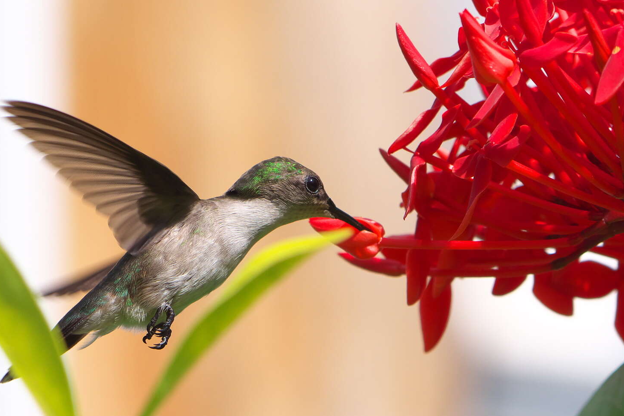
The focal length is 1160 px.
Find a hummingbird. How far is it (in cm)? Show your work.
Pixel: (162, 225)
Edge pixels: (9, 119), (362, 230)
Size in pixels = √((362 - 9)² + (230 - 119)²) = 370 px
True size ≈ 8.4 cm
Depth = focal length × true size / size in pixels = 1160 × 8.4 / 370 = 26.3 cm
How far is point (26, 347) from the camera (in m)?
0.139
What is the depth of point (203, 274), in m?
0.250
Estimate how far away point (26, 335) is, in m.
0.139
